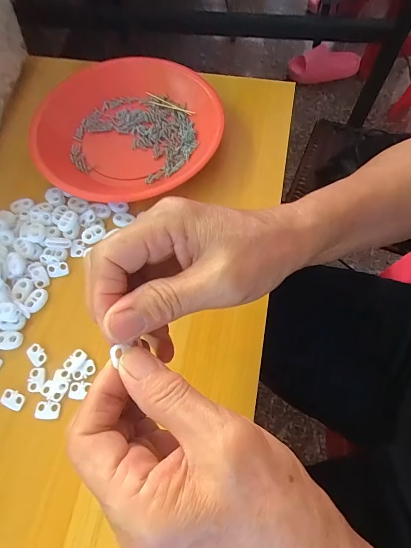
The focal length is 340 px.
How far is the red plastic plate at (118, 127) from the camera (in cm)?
35.6
